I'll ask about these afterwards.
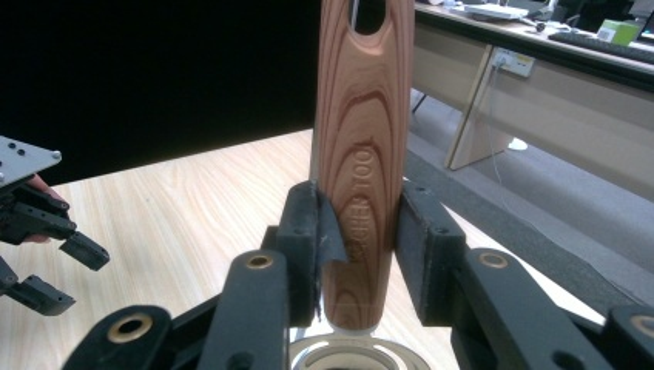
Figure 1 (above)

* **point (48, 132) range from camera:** 67.3 cm
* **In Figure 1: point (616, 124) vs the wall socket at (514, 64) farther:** the wall socket at (514, 64)
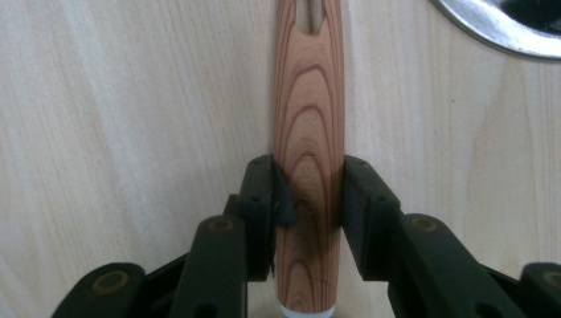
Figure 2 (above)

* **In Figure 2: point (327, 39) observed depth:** 8.1 cm
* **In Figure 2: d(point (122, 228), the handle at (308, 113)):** 9.9 cm
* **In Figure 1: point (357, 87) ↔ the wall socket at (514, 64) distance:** 158.0 cm
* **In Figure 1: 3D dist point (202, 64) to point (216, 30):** 8.0 cm
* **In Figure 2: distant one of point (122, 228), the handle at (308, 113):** point (122, 228)
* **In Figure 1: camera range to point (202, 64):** 75.4 cm
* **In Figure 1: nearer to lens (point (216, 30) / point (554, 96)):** point (216, 30)
